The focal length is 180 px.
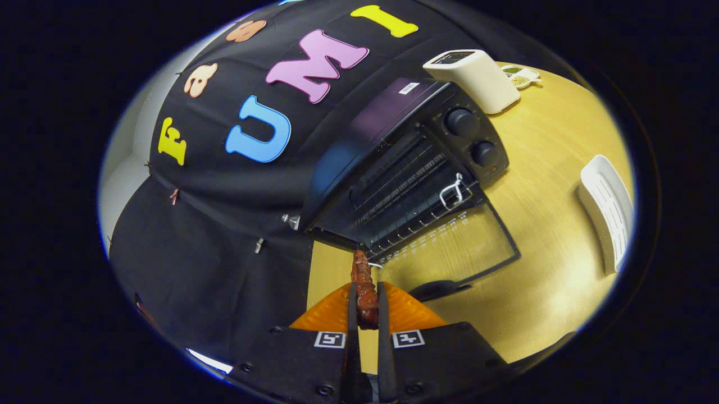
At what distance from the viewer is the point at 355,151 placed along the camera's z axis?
220mm

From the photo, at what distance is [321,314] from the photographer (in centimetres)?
8.7

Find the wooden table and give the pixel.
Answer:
[550,224]

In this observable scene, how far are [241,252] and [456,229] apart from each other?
3.214 ft

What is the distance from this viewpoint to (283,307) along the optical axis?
76.5 cm

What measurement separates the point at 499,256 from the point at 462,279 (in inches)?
2.58

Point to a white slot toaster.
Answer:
(474, 78)

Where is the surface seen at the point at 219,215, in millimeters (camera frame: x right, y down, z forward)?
(-785, 34, 764)

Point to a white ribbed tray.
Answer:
[606,210]

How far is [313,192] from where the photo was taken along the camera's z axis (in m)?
0.305

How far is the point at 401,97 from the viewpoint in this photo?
0.191 meters

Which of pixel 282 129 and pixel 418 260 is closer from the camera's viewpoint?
pixel 418 260

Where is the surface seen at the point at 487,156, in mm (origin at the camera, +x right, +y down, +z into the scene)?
(141, -71, 170)

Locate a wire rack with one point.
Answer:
(404, 196)

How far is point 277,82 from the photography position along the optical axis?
1.606ft

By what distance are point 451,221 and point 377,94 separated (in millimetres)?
612

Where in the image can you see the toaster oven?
(404,151)

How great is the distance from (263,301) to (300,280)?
253mm

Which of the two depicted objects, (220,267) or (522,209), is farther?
(220,267)

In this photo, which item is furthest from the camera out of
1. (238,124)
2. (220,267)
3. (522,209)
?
(220,267)

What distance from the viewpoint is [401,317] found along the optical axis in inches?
3.28

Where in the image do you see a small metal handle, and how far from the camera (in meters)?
(454,193), 0.236 meters

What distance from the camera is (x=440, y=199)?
0.850 feet
